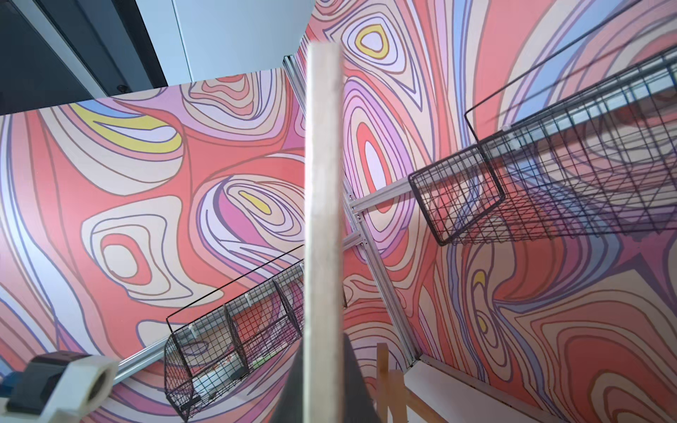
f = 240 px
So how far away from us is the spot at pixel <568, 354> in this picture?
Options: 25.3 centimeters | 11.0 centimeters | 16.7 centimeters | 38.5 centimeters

38.5 centimeters

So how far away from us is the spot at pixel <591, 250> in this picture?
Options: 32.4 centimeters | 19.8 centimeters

32.4 centimeters

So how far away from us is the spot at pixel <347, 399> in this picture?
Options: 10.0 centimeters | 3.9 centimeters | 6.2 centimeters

6.2 centimeters

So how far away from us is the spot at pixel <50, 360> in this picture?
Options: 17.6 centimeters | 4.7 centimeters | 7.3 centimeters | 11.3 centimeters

17.6 centimeters

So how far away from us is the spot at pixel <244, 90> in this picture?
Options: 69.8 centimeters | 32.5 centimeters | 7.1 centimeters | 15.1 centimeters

69.8 centimeters

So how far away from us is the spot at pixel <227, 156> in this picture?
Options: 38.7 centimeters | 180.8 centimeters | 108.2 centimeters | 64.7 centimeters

64.7 centimeters

